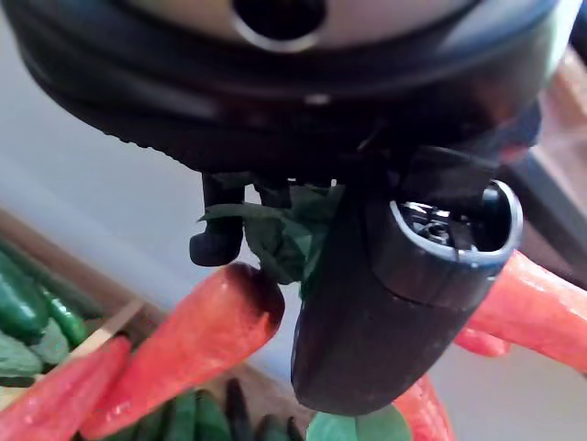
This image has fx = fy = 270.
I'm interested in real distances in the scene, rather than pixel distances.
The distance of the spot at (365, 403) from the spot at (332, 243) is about 51 millimetres.
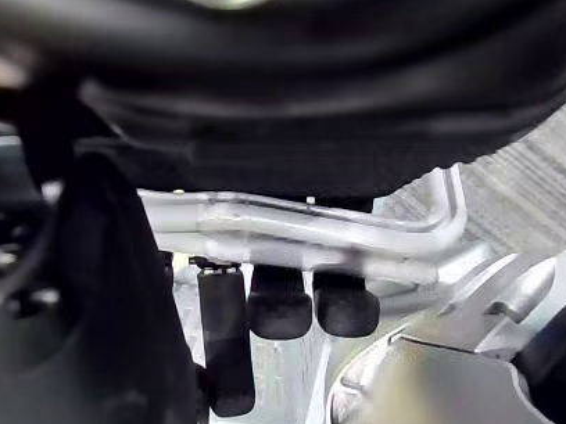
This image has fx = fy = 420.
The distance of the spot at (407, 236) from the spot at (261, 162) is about 50 millimetres.
